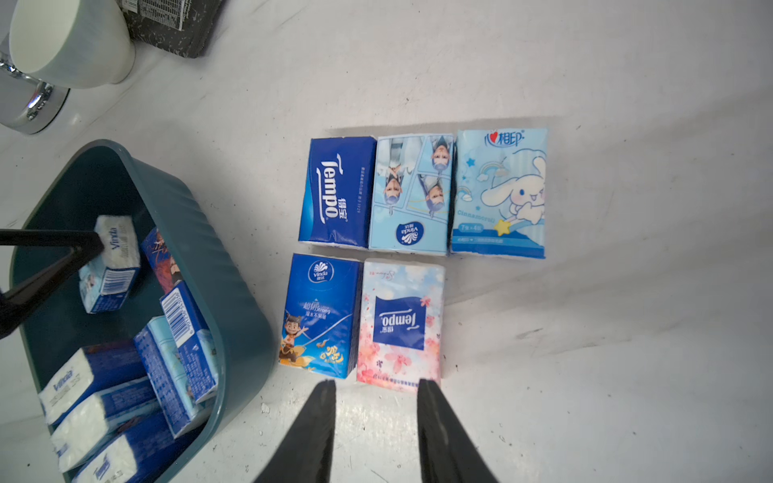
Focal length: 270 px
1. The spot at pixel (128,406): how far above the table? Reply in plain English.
It's 6.3 cm up.
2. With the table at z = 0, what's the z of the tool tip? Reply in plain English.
The tips are 10.1 cm up.
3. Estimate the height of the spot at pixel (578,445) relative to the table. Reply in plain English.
It's 0.0 cm up.
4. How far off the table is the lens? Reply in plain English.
It's 19.7 cm up.
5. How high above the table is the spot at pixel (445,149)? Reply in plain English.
Its height is 2.8 cm.
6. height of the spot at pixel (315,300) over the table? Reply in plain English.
Its height is 2.8 cm.
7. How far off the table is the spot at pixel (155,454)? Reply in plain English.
Its height is 6.6 cm.
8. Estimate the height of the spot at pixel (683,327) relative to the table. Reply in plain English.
It's 0.0 cm up.
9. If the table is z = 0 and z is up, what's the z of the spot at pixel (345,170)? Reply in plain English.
Its height is 3.0 cm.
